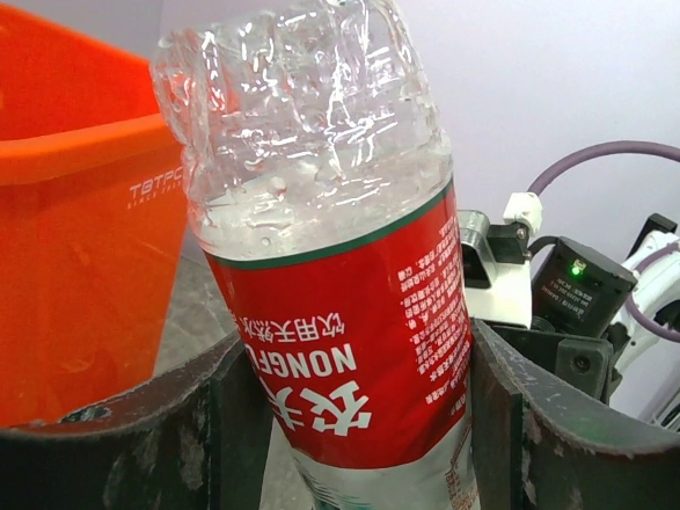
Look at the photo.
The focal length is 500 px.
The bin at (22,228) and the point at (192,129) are 0.29 metres apart.
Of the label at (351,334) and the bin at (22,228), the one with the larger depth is the bin.
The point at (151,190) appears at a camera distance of 0.44 metres.
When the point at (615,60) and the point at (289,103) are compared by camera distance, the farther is the point at (615,60).
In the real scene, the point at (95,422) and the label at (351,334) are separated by 0.04 metres, point to point.
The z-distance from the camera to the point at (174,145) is 0.44 metres.
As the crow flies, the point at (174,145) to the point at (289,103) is 0.38 metres.
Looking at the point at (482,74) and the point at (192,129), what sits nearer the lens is the point at (192,129).
